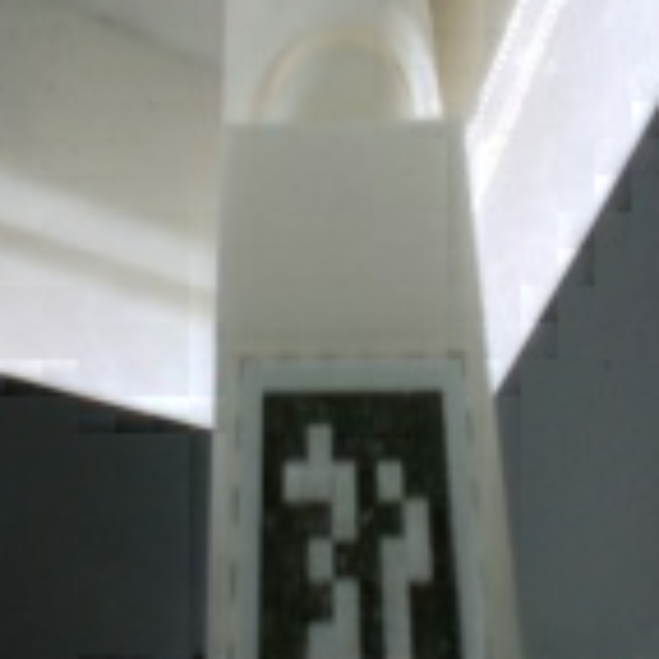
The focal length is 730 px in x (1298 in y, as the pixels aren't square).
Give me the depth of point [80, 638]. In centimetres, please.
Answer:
Point [80, 638] is at a depth of 25.3 centimetres.
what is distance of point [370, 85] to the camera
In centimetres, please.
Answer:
From the viewpoint of this photo, point [370, 85] is 10.3 centimetres away.
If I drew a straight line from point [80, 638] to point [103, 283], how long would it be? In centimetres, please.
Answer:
The actual distance between point [80, 638] and point [103, 283] is close to 15.2 centimetres.
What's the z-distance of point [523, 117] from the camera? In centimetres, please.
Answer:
In this image, the depth of point [523, 117] is roughly 11.2 centimetres.
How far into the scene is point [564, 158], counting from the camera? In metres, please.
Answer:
Point [564, 158] has a depth from the camera of 0.117 metres.
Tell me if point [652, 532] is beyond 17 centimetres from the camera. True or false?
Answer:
True
